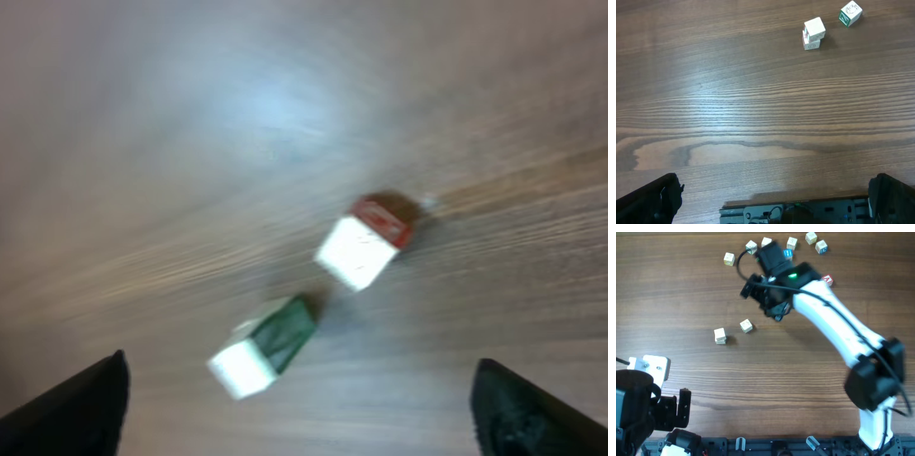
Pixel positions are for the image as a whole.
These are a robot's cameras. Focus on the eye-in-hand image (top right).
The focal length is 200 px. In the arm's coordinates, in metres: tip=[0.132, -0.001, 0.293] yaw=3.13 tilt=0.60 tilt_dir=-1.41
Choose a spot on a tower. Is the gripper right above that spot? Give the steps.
Tower: at (814, 34)
Where the gripper would land: (796, 150)
Gap right in the image ~ 0.036 m
Gap up in the image ~ 0.208 m
Image right, in the arm's axes = (cos(yaw), sin(yaw)) = (cos(3.13), sin(3.13)) = (-1.000, 0.012)
Image up, in the arm's axes = (-sin(yaw), cos(yaw)) = (-0.012, -1.000)
Move = gap right * image right + gap up * image up = 0.036 * (-1.000, 0.012) + 0.208 * (-0.012, -1.000) = (-0.038, -0.208) m
Target = tip + move = (0.132, -0.001) + (-0.038, -0.208) = (0.094, -0.209) m
Distance to move = sqrt((-0.038)**2 + (-0.208)**2) = 0.211 m
Lined up (within 0.02 m)? 0.211 >= 0.02, so no
